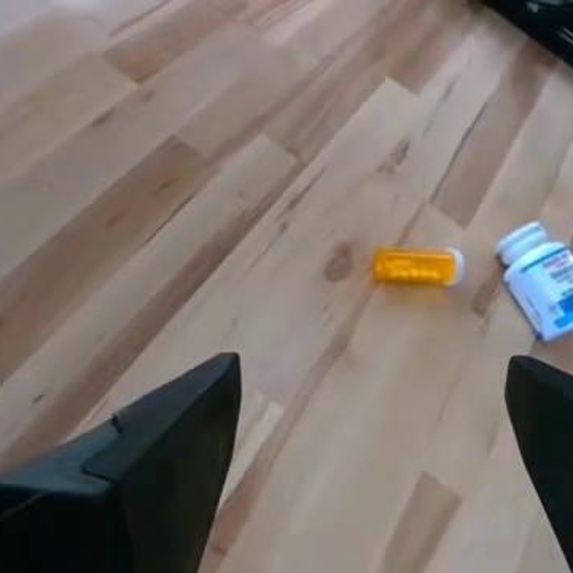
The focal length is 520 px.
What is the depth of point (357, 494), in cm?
30.6
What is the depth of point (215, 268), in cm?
33.8
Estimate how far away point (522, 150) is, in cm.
49.1
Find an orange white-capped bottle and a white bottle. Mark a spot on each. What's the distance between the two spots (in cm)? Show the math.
Orange white-capped bottle: at (403, 265), depth ≈ 36.9 cm
White bottle: at (551, 287), depth ≈ 37.5 cm
Offset in the image plane ≈ 11.0 cm
Depth offset = 37.5 - 36.9 = 0.6 cm
Total distance = sqrt(offset in the image plane^2 + depth offset^2) = sqrt(11.0^2 + 0.6^2) = 11.0 cm
